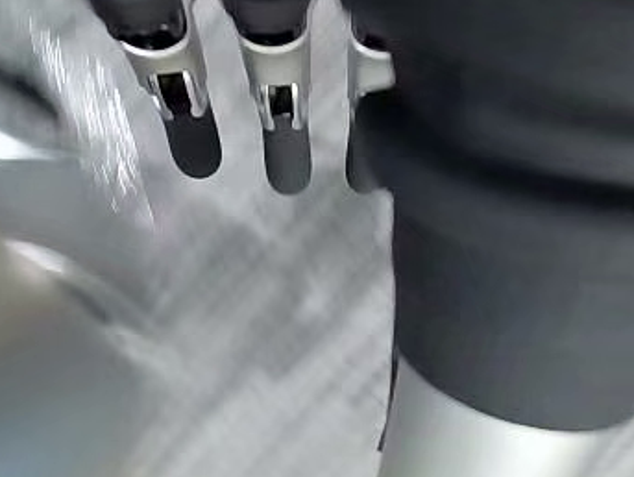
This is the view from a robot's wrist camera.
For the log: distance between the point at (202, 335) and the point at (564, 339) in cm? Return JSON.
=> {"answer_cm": 55.5}
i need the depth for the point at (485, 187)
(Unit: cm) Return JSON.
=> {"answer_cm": 6.8}
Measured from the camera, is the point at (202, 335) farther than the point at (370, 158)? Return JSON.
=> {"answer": true}
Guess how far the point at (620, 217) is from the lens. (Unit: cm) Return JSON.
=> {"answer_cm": 6.3}
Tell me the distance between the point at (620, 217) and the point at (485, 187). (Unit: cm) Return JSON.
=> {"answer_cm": 1.6}
